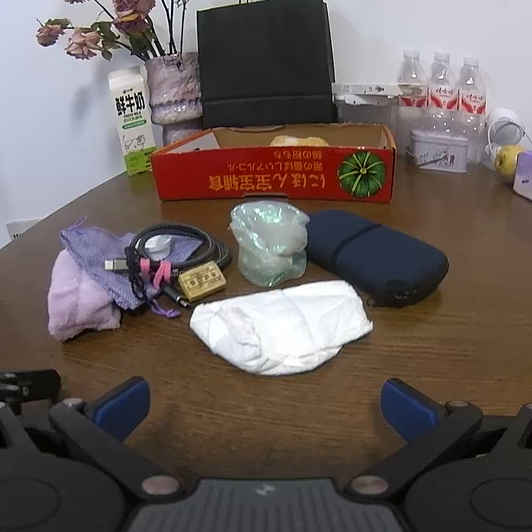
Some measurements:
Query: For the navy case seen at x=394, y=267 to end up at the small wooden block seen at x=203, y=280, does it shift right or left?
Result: left
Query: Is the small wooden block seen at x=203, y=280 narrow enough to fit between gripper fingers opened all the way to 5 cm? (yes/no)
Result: yes
